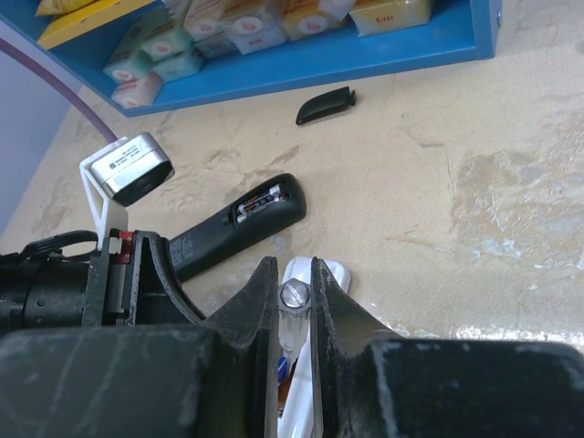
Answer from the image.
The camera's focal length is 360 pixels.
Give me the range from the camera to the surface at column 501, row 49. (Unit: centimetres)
~27.7 centimetres.
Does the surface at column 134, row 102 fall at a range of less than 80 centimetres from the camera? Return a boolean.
True
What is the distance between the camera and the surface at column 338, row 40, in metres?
~0.361 metres.
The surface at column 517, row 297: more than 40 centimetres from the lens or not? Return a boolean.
False
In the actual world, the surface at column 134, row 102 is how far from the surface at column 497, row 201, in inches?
~19.1 inches.
